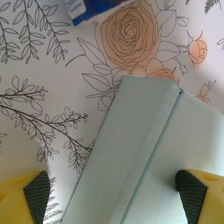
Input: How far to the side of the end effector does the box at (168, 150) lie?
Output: Right by 0.9 in.
